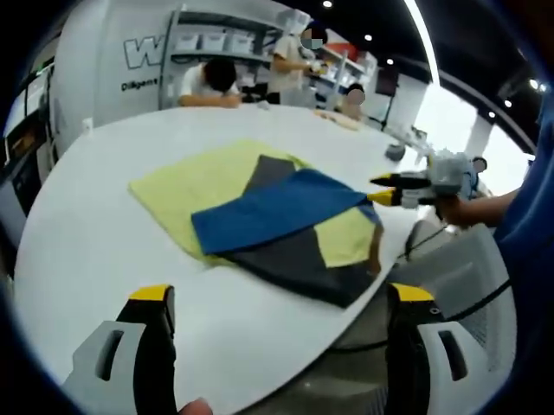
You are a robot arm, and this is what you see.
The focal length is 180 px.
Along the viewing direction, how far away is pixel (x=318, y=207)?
0.333 m
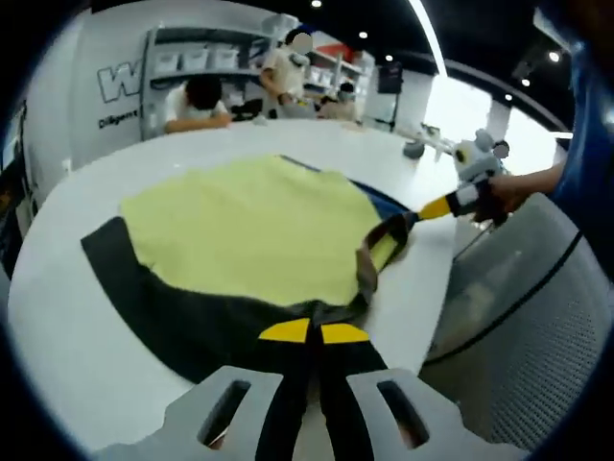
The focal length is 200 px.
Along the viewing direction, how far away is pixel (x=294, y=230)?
0.252 m
